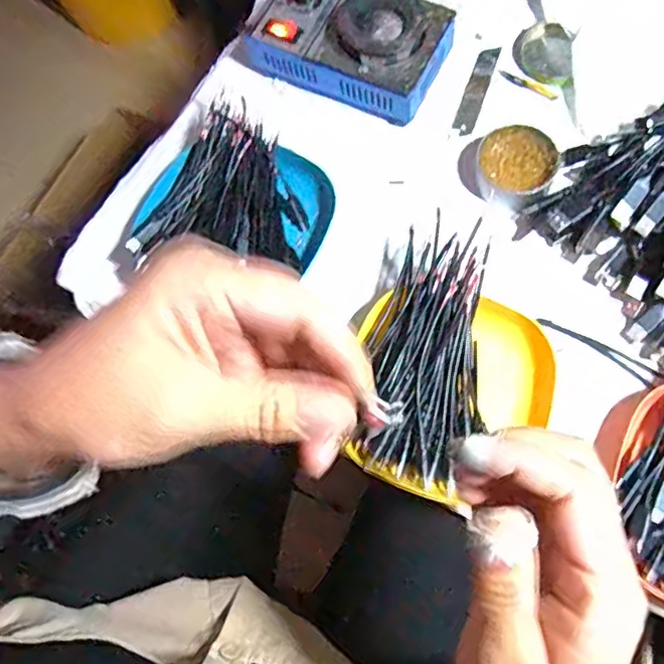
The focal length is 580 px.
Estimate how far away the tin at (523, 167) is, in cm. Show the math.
Opposite edges: (518, 124), (518, 211)
Actual span ≈ 7.0 cm
Span in pixels = 211 − 124 = 87 px
Distance from the camera = focal length × actual span / span in pixels = 580 × 7.0 / 87 = 46.7 cm
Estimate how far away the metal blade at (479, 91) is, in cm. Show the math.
Opposite edges: (490, 49), (459, 135)
Actual span ≈ 8.0 cm
Span in pixels = √((490 − 459)² + (135 − 49)²) = 91 px
Distance from the camera = focal length × actual span / span in pixels = 580 × 8.0 / 91 = 51.0 cm
